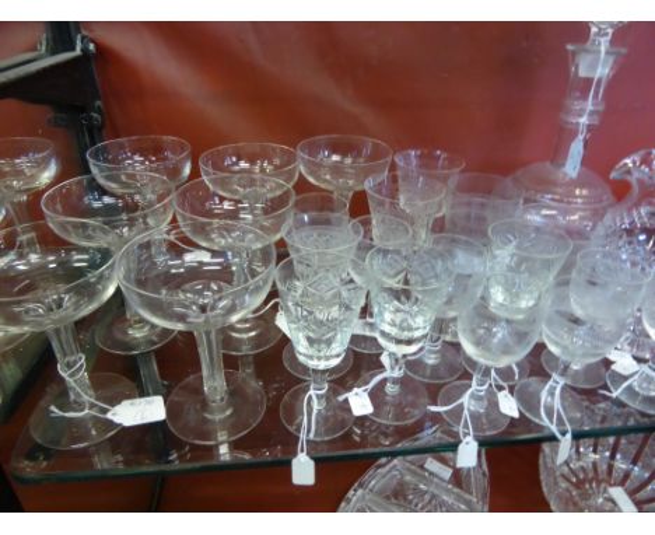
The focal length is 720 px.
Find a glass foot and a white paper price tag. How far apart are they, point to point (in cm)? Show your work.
Glass foot: pixel (80, 425), depth ≈ 41.6 cm
White paper price tag: pixel (139, 411), depth ≈ 42.3 cm
Offset across the image ≈ 3.3 cm
Depth offset = 42.3 - 41.6 = 0.7 cm
Total distance = √(offset across the image² + depth offset²) = √(3.3² + 0.7²) = 3.4 cm
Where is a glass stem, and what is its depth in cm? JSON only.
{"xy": [213, 371], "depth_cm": 42.4}
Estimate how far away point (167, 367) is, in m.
0.461
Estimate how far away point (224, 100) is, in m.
0.518
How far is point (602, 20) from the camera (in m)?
0.467
